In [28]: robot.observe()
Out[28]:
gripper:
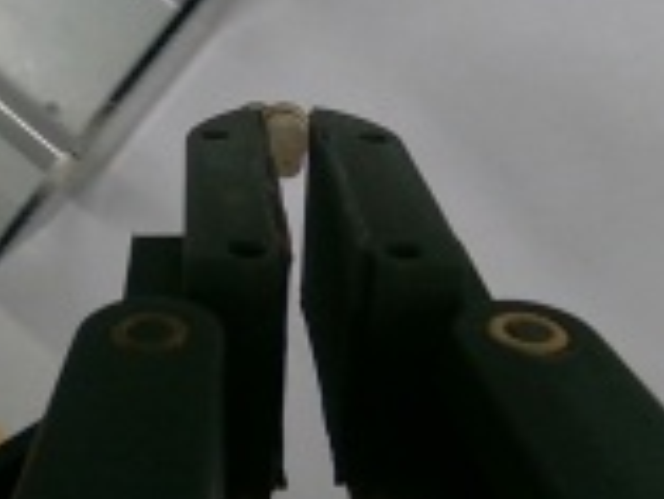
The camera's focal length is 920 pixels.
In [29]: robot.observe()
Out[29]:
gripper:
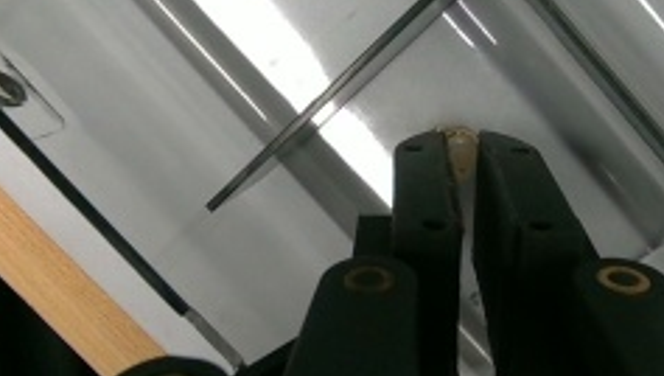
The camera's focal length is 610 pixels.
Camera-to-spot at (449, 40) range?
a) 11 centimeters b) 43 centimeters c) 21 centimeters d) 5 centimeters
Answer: a
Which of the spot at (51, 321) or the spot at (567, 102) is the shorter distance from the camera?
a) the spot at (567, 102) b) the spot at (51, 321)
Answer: a
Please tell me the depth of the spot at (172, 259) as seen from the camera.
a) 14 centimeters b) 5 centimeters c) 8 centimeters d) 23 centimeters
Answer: a
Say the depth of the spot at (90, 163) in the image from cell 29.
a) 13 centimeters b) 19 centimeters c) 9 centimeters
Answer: a
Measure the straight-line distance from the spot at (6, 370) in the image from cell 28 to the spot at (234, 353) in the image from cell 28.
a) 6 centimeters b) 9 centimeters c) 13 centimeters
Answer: c
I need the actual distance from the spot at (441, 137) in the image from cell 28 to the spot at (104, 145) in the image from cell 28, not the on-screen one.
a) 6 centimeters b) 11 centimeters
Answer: a
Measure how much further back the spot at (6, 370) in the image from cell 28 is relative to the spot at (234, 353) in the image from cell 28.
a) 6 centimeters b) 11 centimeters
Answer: b
